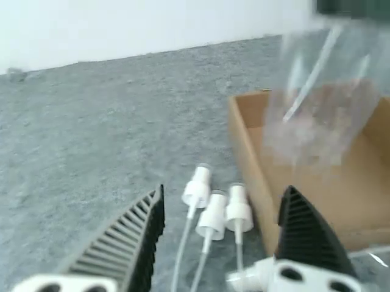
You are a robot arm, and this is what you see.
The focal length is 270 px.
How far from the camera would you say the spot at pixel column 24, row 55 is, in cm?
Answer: 51.7 cm
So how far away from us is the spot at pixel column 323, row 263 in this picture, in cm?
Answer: 8.3 cm
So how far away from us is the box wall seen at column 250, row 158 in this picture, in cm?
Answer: 26.3 cm
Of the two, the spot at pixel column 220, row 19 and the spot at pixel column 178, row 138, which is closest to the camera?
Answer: The spot at pixel column 178, row 138
